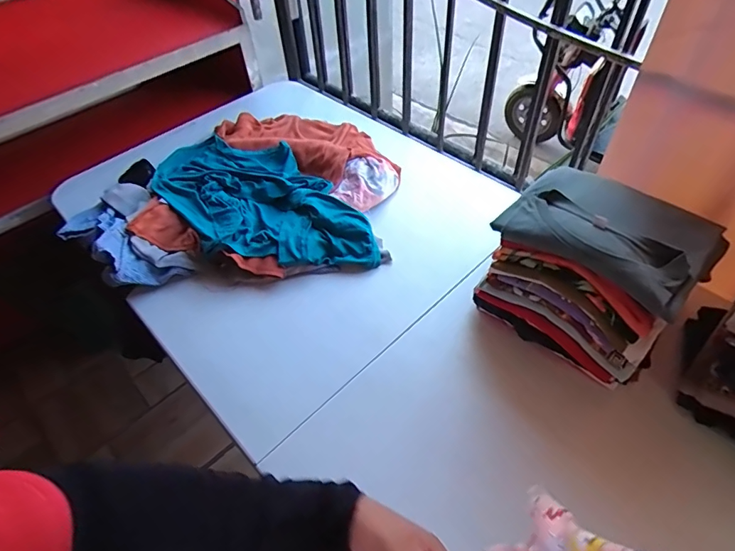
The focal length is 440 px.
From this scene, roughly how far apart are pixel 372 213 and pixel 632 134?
49.2cm

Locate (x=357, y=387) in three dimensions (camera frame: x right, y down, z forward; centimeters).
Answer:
(-1.5, 18.1, 71.2)

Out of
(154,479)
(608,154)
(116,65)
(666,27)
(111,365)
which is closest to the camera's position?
(154,479)

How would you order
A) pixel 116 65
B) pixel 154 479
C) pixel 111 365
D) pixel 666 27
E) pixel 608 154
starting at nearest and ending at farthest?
pixel 154 479, pixel 666 27, pixel 608 154, pixel 116 65, pixel 111 365

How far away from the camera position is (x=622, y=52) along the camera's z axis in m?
0.695

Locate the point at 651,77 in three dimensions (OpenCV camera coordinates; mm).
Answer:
(420, -294, 652)

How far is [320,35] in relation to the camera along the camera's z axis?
4.267ft

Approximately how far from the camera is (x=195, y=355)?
31.42 inches

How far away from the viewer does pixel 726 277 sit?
0.709 m

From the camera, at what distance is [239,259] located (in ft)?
2.658

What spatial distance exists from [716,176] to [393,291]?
534mm

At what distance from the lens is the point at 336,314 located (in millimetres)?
790

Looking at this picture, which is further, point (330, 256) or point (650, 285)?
point (330, 256)

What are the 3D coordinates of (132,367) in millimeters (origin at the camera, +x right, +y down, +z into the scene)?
(-827, 324, 1552)

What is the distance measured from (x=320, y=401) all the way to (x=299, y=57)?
1099mm

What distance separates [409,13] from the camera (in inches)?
38.37

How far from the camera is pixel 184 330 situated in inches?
32.16

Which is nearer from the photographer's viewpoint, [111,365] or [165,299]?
[165,299]

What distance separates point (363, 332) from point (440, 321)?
137 mm

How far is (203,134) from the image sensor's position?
4.220ft

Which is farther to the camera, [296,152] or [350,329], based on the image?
[296,152]

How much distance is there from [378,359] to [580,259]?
0.342m

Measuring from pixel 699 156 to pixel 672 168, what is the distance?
4.1cm
